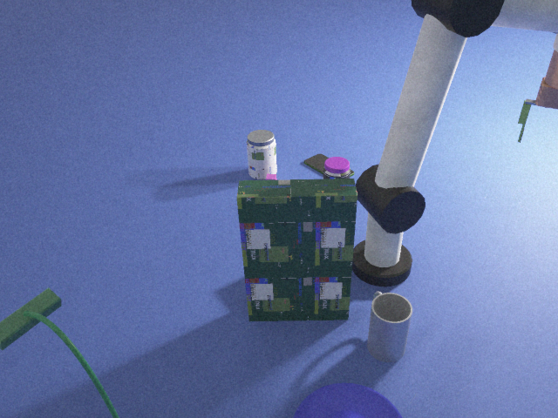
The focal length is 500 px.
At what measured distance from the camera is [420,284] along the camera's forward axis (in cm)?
109.6

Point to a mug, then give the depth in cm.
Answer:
(387, 333), 88.9 cm

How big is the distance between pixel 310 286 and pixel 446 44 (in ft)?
1.630

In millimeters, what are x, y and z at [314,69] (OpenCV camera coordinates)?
(153, -600, 2141)

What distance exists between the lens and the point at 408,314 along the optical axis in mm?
915

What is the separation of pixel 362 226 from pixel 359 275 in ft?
0.630

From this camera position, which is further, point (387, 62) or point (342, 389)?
point (387, 62)

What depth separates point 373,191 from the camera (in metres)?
0.999

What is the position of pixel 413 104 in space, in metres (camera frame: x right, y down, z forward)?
(0.241, -0.186, 0.889)

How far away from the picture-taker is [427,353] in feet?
3.117

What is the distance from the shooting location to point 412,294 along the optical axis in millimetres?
1072

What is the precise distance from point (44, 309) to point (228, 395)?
14.55 inches

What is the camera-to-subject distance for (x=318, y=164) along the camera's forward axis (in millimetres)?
1500

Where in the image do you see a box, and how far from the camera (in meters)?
(297,247), 0.907 meters

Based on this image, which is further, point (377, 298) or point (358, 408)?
point (377, 298)

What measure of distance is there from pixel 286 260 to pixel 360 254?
265mm

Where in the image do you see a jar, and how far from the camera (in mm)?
[261, 154], 1397 mm

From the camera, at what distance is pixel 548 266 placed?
3.702 feet

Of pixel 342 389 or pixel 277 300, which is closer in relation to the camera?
pixel 342 389

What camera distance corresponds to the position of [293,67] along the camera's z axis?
2165 mm
